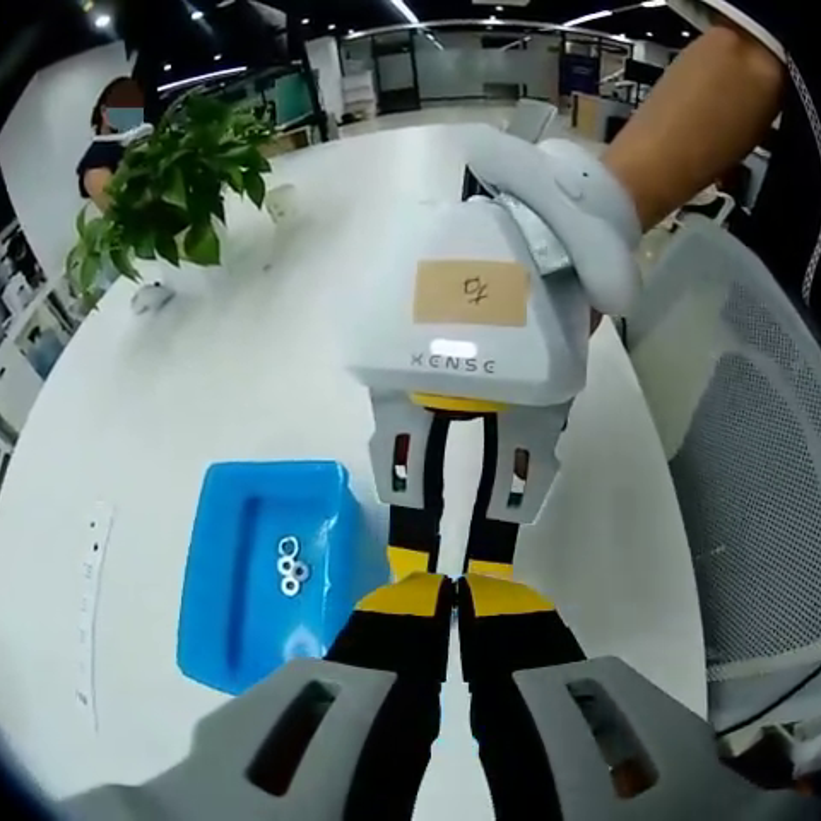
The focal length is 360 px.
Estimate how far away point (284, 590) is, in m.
0.224
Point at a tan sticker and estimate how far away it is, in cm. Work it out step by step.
Position in the image: (466, 291)
Opposite edges: (416, 290), (527, 294)
Span in the image = √((527 − 416)² + (294 − 290)²) = 111 px
Physical span ≈ 2.6 cm
Depth = focal length × physical span / span in the image = 360 × 2.6 / 111 = 8.4 cm
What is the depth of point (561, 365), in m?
0.084
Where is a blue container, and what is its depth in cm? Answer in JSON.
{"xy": [283, 560], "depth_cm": 23.8}
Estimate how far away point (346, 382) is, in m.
0.344
